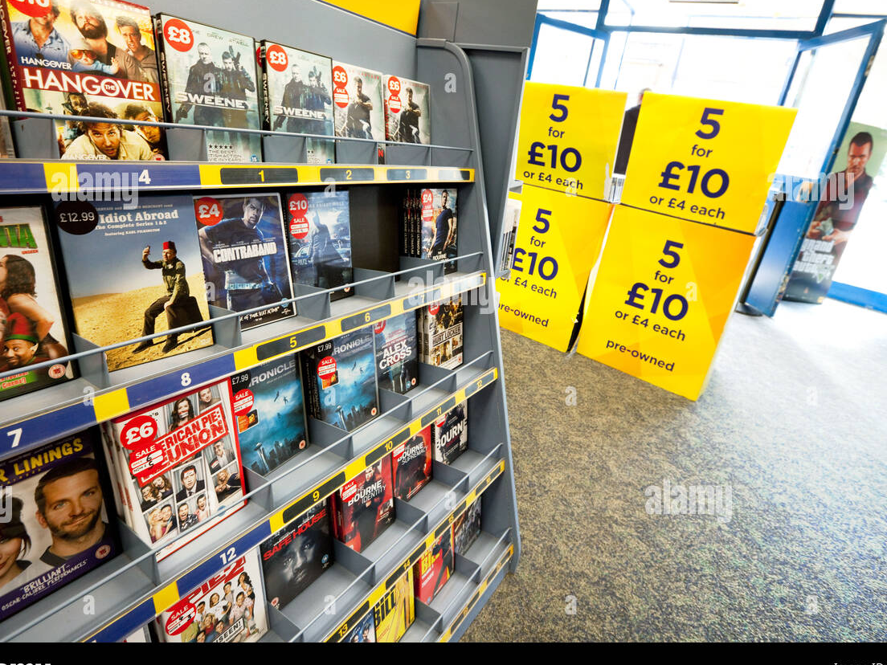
I'd like the distance from the camera to the point at (78, 211).
Options: 30.6 centimeters | 13.9 centimeters | 147.2 centimeters | 67.1 centimeters
Answer: 67.1 centimeters
What is the direct line distance between the point at (151, 386) and the yellow promotional sign @ (661, 297)?
Options: 110.2 centimeters | 185.0 centimeters
Answer: 185.0 centimeters
how far the point at (78, 211) from the point at (427, 125)
Options: 66.0 centimeters | 134.7 centimeters
Answer: 66.0 centimeters
